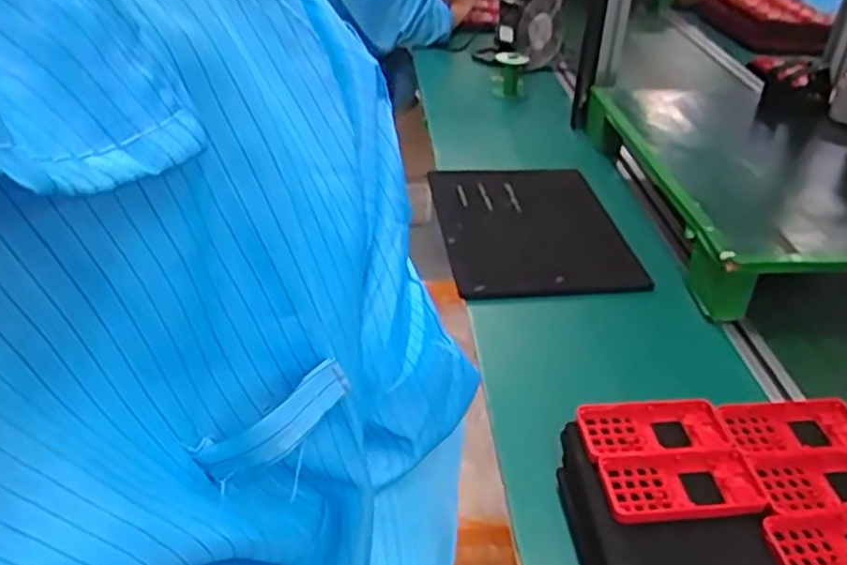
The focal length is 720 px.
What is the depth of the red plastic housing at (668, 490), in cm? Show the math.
Edge pixels: (604, 491), (755, 481)
True size ≈ 12.1 cm
Apparent size = sqrt((755 - 604)^2 + (491 - 481)^2) = 151 px
Depth = focal length * true size / apparent size = 720 * 12.1 / 151 = 57.7 cm
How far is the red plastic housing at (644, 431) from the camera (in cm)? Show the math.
Edge pixels: (580, 434), (720, 422)
True size ≈ 12.1 cm
Apparent size = sqrt((720 - 580)^2 + (434 - 422)^2) = 141 px
Depth = focal length * true size / apparent size = 720 * 12.1 / 141 = 61.8 cm
